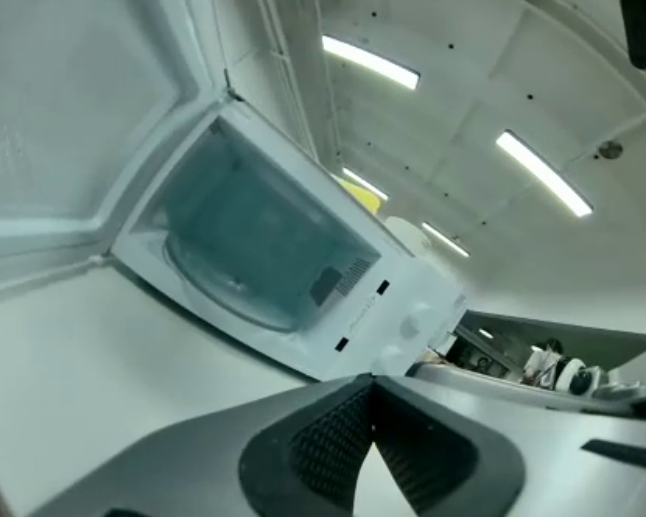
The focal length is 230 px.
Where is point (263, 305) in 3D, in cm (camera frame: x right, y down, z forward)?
(-9.5, 7.5, 37.4)

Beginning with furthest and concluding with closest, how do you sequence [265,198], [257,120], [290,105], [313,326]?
[290,105], [265,198], [313,326], [257,120]

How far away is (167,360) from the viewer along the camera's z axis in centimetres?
20.3

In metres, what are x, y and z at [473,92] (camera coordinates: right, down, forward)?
(1.666, -1.969, 2.002)

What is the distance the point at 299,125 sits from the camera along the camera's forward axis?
4.229 metres

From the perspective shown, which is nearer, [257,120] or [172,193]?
[257,120]

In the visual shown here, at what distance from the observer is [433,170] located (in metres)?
3.614

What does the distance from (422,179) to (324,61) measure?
2657mm

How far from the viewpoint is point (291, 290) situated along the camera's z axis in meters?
0.530

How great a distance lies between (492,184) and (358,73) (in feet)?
8.654

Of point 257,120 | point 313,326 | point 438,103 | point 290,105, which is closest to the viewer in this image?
point 257,120

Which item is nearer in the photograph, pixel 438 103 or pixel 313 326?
pixel 313 326

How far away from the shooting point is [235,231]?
508 millimetres

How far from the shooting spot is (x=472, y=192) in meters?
3.309

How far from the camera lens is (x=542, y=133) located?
1703 millimetres

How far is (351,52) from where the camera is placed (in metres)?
2.057

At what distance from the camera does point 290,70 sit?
297.7cm

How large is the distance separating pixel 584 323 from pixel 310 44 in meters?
5.368

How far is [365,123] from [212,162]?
4.277 meters

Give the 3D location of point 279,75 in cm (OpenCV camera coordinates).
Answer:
(-81.7, -292.2, 325.6)

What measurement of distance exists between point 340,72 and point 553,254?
462.1 cm

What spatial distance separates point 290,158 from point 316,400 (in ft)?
0.837
